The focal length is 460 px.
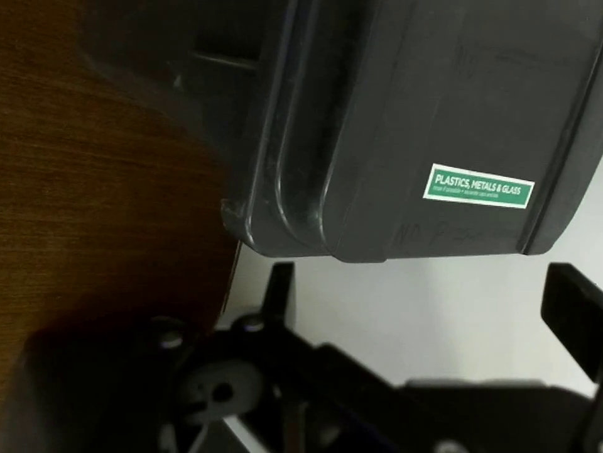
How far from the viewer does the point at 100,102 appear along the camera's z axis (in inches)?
45.94

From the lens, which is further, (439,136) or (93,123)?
(93,123)

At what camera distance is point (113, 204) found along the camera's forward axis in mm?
1257

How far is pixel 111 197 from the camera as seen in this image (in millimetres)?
1251

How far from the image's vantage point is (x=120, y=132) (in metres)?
1.212

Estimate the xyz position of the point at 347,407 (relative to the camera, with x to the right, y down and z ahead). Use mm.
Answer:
(8, 32, 80)

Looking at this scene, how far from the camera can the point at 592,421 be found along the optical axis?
72 millimetres

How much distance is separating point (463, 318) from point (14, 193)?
1039 millimetres

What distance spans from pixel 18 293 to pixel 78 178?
32.7cm

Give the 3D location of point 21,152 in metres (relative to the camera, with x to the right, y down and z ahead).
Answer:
(-0.641, -0.170, 1.108)

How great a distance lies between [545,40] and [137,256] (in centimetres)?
118.0

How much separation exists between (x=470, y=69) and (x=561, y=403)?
0.358m

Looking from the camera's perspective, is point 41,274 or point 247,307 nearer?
point 41,274

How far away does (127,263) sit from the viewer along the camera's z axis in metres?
1.335

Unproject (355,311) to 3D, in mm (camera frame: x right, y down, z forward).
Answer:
(118, 183, 991)

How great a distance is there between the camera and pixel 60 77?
110.5 centimetres

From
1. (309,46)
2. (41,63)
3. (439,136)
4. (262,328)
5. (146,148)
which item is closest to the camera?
(262,328)

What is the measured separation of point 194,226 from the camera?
141.7 cm

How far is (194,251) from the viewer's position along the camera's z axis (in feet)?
4.738

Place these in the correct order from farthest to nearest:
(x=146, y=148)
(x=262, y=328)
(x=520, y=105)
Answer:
(x=146, y=148), (x=520, y=105), (x=262, y=328)

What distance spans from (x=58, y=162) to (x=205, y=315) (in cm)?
65.1

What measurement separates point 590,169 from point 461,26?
326 millimetres

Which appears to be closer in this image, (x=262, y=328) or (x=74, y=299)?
(x=262, y=328)
